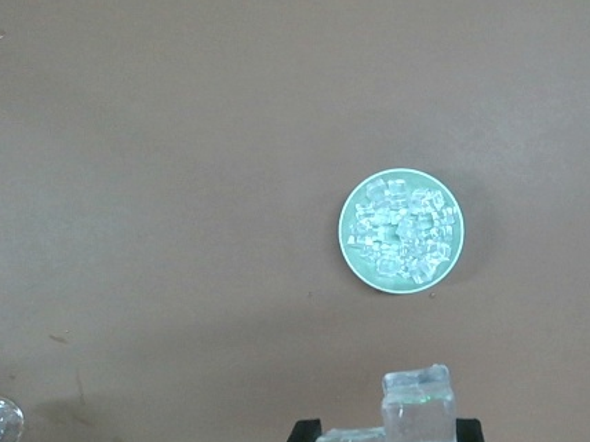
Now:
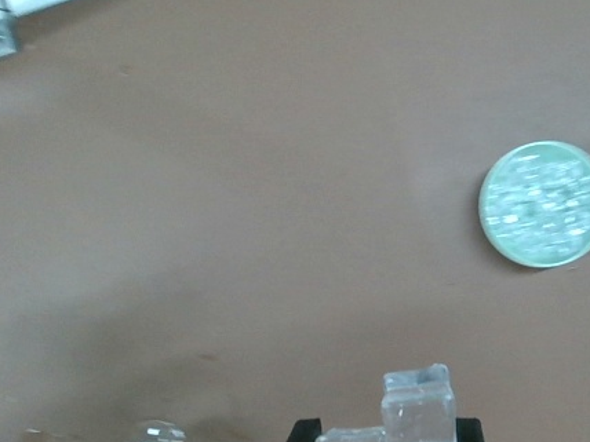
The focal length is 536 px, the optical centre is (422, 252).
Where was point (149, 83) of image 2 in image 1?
[24, 53]
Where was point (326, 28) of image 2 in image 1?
[213, 23]
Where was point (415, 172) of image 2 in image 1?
[286, 181]
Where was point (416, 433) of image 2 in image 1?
moved
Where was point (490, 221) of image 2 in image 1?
[352, 239]
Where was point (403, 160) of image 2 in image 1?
[275, 167]
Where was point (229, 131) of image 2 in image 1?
[103, 114]
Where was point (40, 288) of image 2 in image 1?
out of view
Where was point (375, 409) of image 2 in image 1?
[222, 410]
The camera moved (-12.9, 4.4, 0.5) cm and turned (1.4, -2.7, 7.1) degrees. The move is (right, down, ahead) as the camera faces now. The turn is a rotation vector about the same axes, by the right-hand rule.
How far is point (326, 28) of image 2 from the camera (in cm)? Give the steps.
In image 1: (213, 23)
Lens distortion: small
Without the rotation = (213, 23) rotated by (-1.4, 2.7, -7.1) degrees = (218, 67)
Disparity in x = 218 − 326 = -108 px
Pixels from centre = 218 − 422 = -204 px
Depth = (focal length × move right − pixels from centre × move ahead) ÷ disparity = (536 × (-12.9) − (-204) × 0.5) ÷ (-108) = (-6914.4 − (-102)) ÷ (-108) = -6812.4 ÷ (-108) = 63.1 cm
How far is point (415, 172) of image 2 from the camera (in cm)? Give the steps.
In image 1: (286, 181)
Lens distortion: small
Without the rotation = (286, 181) rotated by (-1.4, 2.7, -7.1) degrees = (306, 211)
Disparity in x = 306 − 415 = -109 px
Pixels from centre = 306 − 422 = -116 px
Depth = (focal length × move right − pixels from centre × move ahead) ÷ disparity = (536 × (-12.9) − (-116) × 0.5) ÷ (-109) = (-6914.4 − (-58)) ÷ (-109) = -6856.4 ÷ (-109) = 62.9 cm
